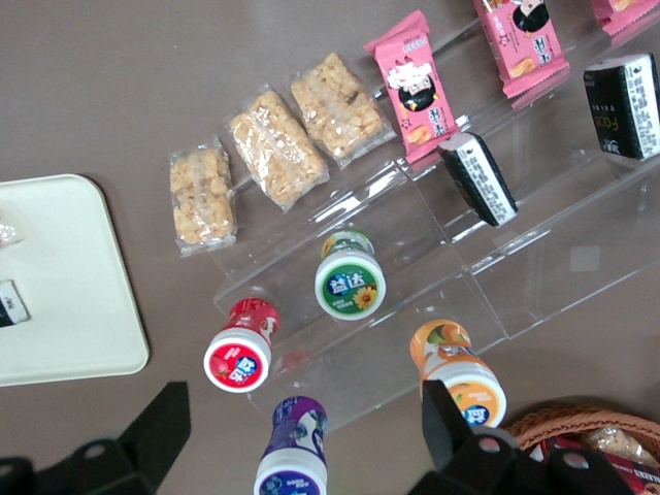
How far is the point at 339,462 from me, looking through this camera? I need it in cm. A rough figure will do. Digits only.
58

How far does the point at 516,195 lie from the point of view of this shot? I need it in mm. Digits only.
454

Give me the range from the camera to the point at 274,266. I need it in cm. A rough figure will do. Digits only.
46

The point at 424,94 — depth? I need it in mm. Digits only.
363

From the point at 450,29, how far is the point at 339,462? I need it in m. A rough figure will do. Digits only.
0.57

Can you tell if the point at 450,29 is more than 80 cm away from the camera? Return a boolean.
false

